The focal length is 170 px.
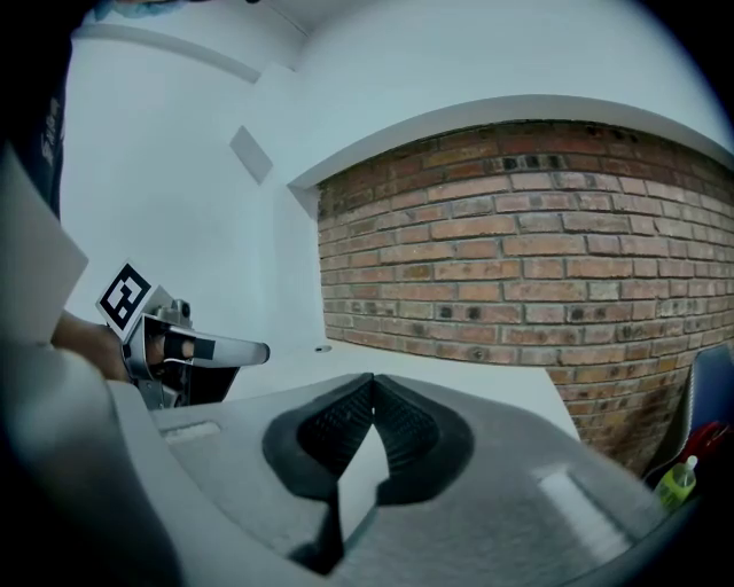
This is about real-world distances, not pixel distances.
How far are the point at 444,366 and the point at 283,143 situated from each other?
3.404 ft

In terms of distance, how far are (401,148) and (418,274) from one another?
447mm

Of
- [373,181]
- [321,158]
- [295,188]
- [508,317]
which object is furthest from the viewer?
[295,188]

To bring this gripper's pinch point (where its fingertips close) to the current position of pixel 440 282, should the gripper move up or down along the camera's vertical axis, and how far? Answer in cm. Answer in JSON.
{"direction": "up", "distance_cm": 7.1}

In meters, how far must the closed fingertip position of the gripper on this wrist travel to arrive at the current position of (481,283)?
0.451

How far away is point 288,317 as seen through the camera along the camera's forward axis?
2.097ft

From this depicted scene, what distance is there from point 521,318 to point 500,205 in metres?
0.305

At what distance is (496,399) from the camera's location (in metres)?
0.280

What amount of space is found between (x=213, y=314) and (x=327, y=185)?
2.294ft

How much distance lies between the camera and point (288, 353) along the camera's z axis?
23.41 inches

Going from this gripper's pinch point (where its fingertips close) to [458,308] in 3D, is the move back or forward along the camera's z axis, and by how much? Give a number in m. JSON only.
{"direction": "forward", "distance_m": 0.356}

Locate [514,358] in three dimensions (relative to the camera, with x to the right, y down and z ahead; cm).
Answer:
(40.3, 19.2, 38.1)

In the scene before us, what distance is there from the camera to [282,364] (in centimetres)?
50.9

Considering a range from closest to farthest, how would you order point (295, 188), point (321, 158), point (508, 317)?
point (508, 317)
point (321, 158)
point (295, 188)

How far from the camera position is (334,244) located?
27.38 inches

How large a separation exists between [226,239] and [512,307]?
0.964 meters

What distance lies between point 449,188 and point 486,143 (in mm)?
191

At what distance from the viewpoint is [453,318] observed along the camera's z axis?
471 millimetres

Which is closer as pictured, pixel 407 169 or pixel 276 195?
pixel 407 169

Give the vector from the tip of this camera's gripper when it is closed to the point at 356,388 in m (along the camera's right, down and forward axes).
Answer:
(0.000, -0.001, -0.022)

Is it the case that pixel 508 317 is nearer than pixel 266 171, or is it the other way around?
pixel 508 317

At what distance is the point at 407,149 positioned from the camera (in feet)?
1.623

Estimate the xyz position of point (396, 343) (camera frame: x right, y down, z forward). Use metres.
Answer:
(0.094, 0.186, 0.576)

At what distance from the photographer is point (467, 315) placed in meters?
0.449

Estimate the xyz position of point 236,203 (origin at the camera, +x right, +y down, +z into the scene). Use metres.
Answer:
(-0.531, -0.345, 0.562)

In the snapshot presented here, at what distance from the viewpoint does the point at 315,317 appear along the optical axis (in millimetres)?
735
